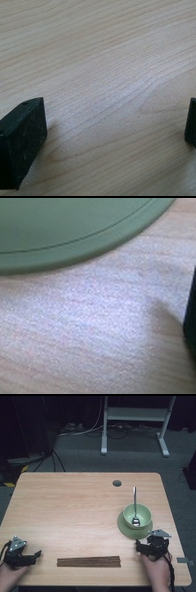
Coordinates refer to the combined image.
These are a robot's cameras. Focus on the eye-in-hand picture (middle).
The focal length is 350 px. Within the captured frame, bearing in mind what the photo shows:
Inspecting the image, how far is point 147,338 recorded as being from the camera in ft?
0.35

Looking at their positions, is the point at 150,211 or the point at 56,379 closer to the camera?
the point at 56,379

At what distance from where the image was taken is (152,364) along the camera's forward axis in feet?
0.34

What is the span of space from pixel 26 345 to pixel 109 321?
0.03m

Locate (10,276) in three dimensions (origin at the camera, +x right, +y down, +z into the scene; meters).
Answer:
(-0.027, -0.006, 0.104)

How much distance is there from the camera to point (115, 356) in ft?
0.33

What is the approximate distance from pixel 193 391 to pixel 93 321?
0.03m

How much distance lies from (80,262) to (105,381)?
3.6 cm

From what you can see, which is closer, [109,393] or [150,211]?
[109,393]

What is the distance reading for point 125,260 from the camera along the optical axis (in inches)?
4.50

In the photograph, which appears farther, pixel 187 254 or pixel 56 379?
pixel 187 254

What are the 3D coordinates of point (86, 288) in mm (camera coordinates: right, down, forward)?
(-4, -2, 108)

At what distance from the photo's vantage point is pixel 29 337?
0.10 meters

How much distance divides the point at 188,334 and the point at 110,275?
27 mm

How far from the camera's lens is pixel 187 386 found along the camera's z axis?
4.08 inches

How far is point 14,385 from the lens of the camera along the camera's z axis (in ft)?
0.30

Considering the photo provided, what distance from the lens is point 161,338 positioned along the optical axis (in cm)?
10.7

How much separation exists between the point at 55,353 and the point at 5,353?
0.01 m

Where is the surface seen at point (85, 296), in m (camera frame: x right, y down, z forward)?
(-0.004, 0.000, 0.107)

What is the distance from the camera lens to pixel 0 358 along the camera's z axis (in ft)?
0.31

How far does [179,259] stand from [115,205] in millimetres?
27
